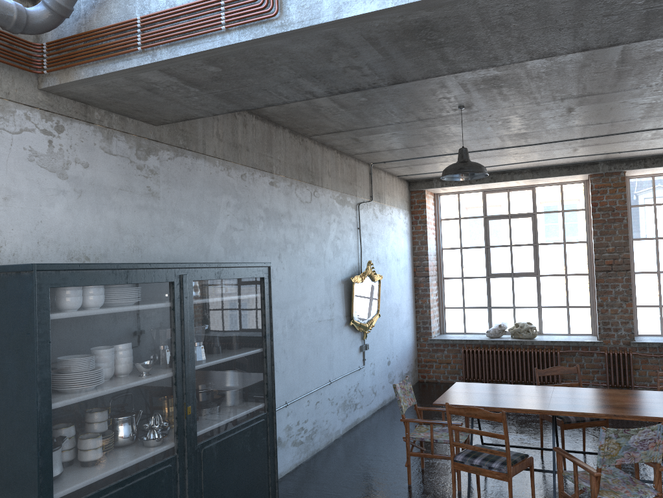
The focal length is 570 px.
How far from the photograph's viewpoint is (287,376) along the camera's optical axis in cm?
642

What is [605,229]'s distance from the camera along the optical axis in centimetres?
985

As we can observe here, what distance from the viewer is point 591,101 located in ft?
20.0

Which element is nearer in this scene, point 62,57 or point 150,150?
point 62,57

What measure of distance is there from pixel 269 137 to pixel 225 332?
2676mm

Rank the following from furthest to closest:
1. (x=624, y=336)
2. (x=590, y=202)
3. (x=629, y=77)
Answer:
(x=590, y=202)
(x=624, y=336)
(x=629, y=77)

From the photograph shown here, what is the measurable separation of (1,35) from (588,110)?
5753 mm

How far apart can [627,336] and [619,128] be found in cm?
400

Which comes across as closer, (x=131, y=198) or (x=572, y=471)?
(x=131, y=198)

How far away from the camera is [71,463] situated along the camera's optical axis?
3.07 metres

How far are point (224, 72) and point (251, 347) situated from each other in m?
2.27

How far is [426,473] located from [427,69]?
14.4ft

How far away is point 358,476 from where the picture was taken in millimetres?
6117

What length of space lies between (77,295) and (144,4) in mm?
1695

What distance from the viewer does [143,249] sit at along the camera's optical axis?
445cm

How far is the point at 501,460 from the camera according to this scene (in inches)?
194

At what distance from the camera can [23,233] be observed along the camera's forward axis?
3510 millimetres

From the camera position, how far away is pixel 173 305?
12.7 feet

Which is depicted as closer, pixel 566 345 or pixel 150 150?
pixel 150 150

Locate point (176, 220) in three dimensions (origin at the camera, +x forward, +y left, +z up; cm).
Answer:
(482, 130, 24)

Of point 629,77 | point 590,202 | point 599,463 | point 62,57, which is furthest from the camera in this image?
point 590,202

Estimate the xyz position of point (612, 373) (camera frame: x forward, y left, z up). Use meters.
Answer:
(9.56, -4.68, -2.07)

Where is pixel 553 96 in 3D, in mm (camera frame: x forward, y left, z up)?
(5887, -2274, 1557)
